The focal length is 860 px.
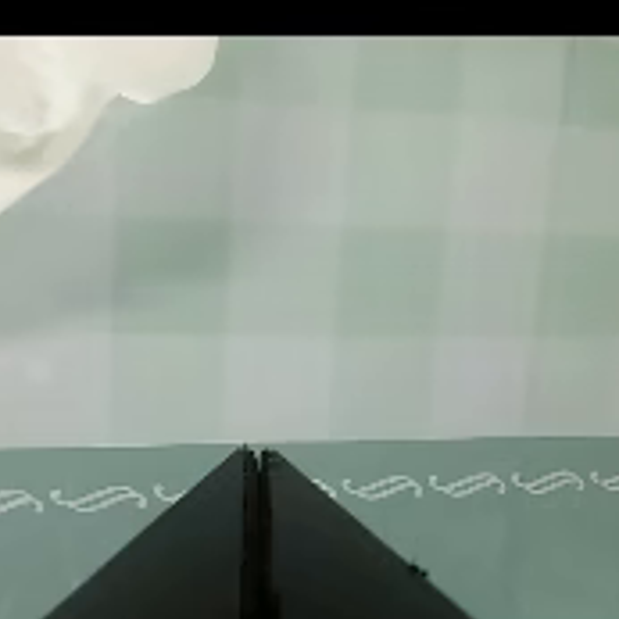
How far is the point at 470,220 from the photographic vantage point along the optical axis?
1.028ft

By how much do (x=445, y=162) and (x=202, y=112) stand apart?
0.287ft

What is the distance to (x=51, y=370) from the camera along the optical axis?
282 millimetres

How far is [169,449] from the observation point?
11.68 inches

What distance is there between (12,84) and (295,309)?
0.117 metres

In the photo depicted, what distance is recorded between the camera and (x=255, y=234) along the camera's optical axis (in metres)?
0.293

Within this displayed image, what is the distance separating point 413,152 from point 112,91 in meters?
0.104

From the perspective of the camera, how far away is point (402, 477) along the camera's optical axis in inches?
12.68

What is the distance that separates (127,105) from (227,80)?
3.4cm

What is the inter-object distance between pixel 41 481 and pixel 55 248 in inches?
3.12

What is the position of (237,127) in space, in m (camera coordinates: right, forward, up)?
(-0.024, 0.286, 0.060)

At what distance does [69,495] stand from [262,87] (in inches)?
6.00

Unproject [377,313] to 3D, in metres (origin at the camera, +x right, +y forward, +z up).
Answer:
(0.024, 0.309, -0.001)

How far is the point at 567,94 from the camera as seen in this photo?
0.316 metres

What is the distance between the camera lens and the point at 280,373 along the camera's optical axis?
303 millimetres

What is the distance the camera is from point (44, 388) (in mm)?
282

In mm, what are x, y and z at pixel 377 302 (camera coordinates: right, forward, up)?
(24, 309, 2)

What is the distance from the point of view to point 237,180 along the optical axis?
289 millimetres
